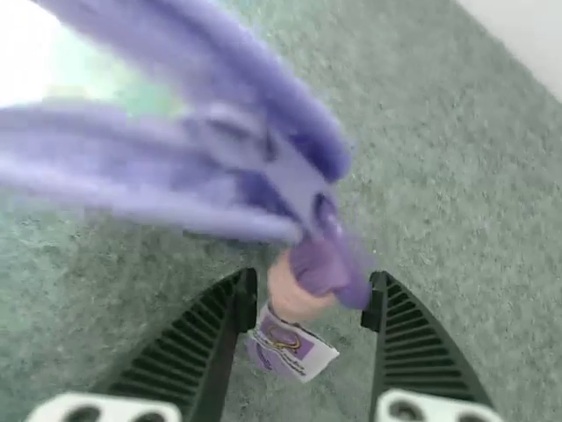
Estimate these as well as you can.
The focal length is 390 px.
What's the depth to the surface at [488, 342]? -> Approximately 25.8 cm.
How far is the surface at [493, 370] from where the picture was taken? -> Approximately 25.2 cm.
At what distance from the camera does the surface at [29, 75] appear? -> Approximately 26.0 cm.
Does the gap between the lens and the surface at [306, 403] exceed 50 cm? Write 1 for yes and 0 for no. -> 0
